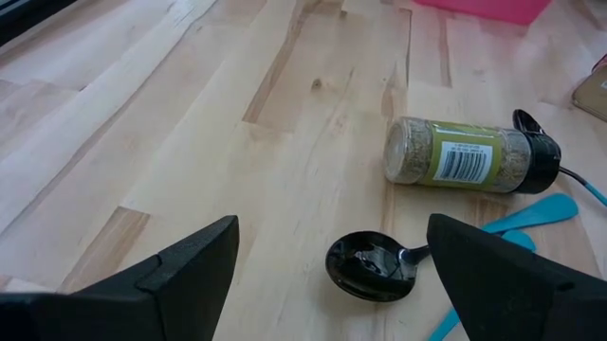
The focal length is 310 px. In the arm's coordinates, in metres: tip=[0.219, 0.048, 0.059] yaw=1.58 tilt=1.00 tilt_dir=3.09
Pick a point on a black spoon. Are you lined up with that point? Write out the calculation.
Black spoon: pixel (369, 267)
Where the gripper would land, going straight down: (312, 290)
Offset right in the picture ~ 0.027 m
Offset up in the picture ~ 0.005 m
Picture right, in the arm's axes = (cos(yaw), sin(yaw)) = (cos(1.58), sin(1.58)) = (-0.009, 1.000)
Picture up, in the arm's axes = (-sin(yaw), cos(yaw)) = (-1.000, -0.009)
Move = offset right * picture right + offset up * picture up = 0.027 * (-0.009, 1.000) + 0.005 * (-1.000, -0.009) = (-0.005, 0.027) m
Goal = tip + move = (0.219, 0.048) + (-0.005, 0.027) = (0.214, 0.075) m
Distance to move = sqrt((-0.005)**2 + 0.027**2) = 0.027 m
Lined up (within 0.02 m)? 0.027 >= 0.02, so no
